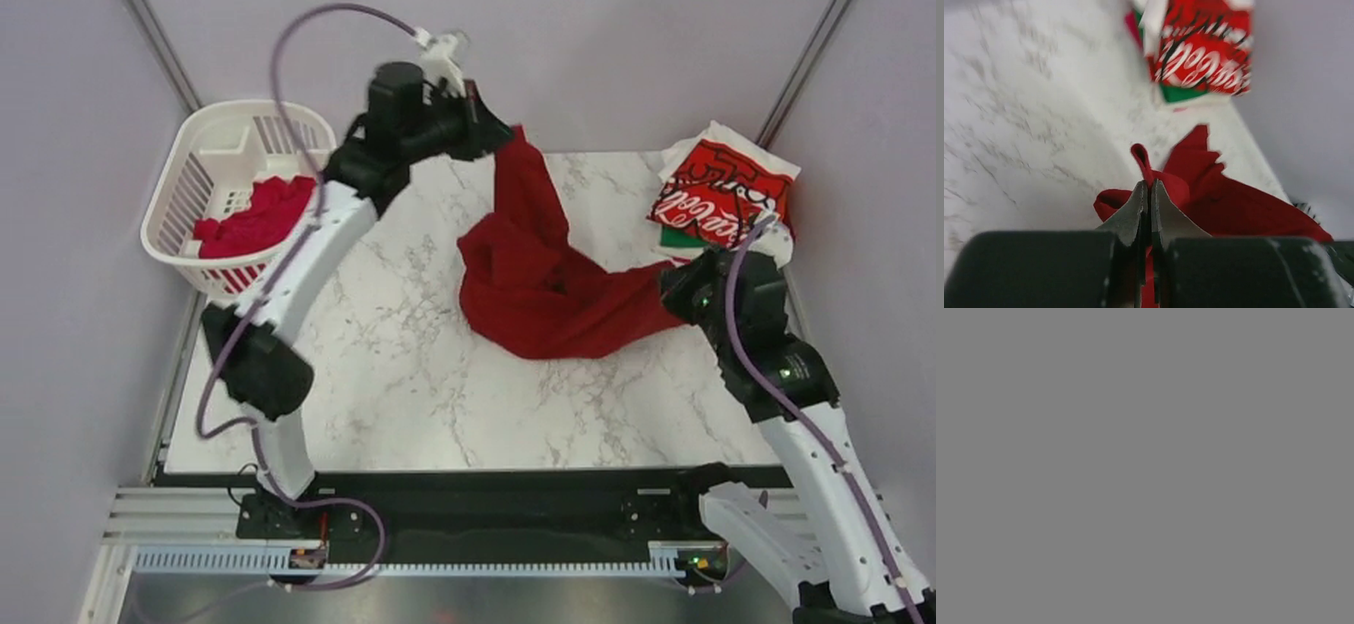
In this image, the depth of the point at (1315, 209) is roughly 71.6 cm.
As the crow flies, the point at (1071, 218) to the point at (1336, 221) is 71.7 cm.
The segment joining the point at (1241, 110) and the point at (1214, 188) has a length of 26.2 cm.
Along the camera's viewing axis, the point at (1096, 12) is 47.1 cm out.
Looking at the point at (1160, 93) and the point at (1336, 221), what sits nearer the lens is the point at (1160, 93).
Between the point at (1071, 218) and the point at (1241, 110), the one that comes first in depth is the point at (1071, 218).
